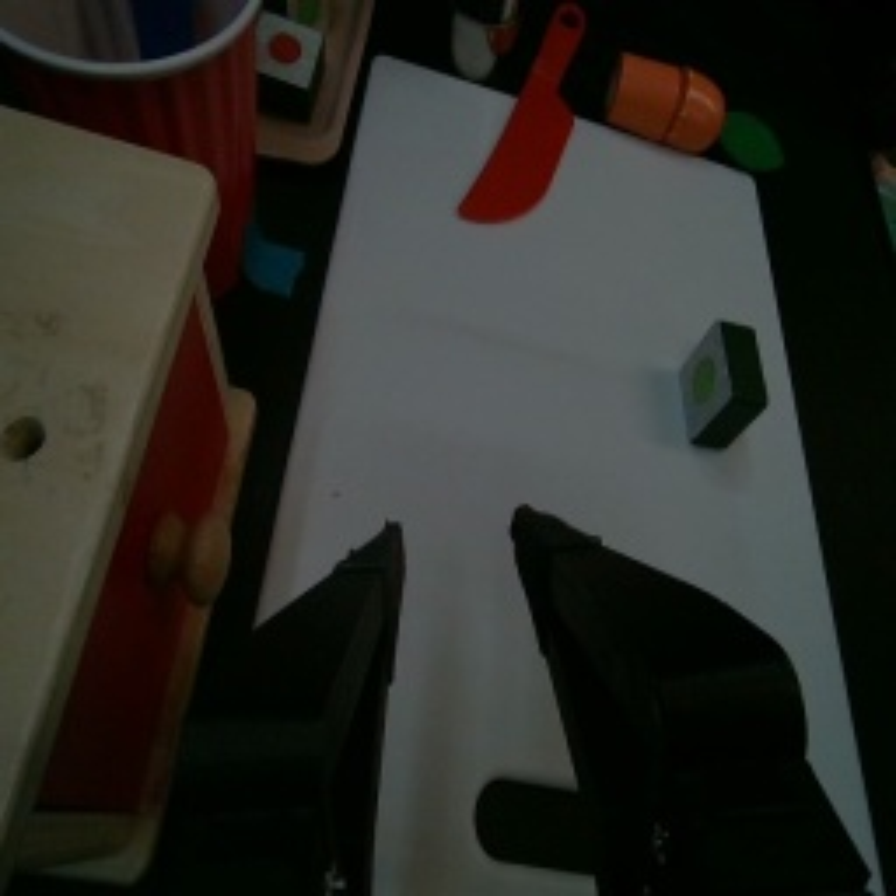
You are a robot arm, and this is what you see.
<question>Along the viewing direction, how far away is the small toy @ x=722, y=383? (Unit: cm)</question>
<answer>25.7 cm</answer>
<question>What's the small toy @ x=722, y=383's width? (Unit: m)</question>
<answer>0.037 m</answer>
